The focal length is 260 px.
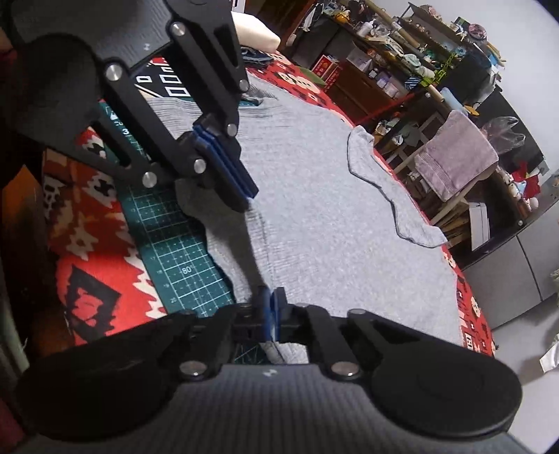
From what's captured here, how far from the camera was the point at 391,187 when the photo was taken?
1.302 ft

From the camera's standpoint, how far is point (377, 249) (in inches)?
11.14

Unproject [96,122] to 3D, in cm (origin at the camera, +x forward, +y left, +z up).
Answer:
(7.9, 6.9, 4.2)

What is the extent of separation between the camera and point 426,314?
268 mm

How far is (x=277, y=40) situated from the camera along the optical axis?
40.1cm

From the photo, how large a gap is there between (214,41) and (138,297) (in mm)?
150

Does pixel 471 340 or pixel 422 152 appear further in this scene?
pixel 422 152

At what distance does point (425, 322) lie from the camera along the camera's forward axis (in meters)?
0.258

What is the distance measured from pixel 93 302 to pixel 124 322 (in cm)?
2.3

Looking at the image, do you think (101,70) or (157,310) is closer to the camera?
(101,70)

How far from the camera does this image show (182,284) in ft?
0.505

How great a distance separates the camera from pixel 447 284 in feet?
1.122

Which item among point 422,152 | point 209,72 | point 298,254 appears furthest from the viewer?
point 422,152

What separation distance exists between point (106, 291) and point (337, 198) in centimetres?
25.5

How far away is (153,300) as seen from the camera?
14.0 cm

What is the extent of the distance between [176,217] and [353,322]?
14.0 centimetres

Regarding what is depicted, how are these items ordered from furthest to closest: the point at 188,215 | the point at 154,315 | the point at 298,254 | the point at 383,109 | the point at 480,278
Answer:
the point at 383,109
the point at 480,278
the point at 298,254
the point at 188,215
the point at 154,315

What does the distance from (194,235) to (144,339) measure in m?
0.117

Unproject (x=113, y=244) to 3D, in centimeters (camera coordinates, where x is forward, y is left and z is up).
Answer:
(14.4, 10.1, -1.0)

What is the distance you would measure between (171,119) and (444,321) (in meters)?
0.419

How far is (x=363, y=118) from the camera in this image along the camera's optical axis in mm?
1541

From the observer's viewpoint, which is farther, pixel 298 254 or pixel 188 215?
pixel 298 254

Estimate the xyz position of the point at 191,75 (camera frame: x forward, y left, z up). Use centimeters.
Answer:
(10.8, 3.9, 7.7)
